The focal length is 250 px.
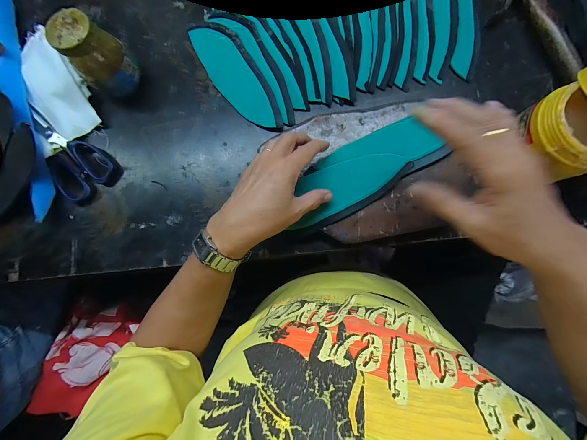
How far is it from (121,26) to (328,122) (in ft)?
1.217

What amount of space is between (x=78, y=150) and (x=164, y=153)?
0.123m

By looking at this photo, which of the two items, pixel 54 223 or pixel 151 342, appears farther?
pixel 54 223

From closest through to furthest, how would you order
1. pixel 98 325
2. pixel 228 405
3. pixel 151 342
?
pixel 228 405 → pixel 151 342 → pixel 98 325

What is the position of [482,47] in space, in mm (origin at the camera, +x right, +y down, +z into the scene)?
(270, -247, 355)

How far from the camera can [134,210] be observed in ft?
1.161

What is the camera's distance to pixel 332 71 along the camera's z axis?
0.348 metres

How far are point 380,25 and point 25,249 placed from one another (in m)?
0.603

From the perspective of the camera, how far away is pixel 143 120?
36.9 centimetres

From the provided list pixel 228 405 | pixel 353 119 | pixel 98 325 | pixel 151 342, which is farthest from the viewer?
pixel 98 325

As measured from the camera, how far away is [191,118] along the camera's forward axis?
0.369 m

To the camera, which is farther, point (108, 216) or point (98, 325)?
point (98, 325)

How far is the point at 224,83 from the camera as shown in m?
0.368

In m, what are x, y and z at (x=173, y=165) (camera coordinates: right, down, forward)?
(-0.174, -0.079, 0.360)

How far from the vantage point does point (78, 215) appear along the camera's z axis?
0.363 m

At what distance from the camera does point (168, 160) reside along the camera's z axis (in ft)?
1.186

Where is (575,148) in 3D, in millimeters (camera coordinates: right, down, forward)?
(283, -72, 249)

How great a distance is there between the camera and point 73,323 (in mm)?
523

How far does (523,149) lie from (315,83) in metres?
0.259

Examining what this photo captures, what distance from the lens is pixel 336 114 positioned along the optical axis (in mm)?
336

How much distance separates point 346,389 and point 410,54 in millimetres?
418

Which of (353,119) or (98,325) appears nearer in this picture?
(353,119)

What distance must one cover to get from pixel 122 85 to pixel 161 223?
198mm
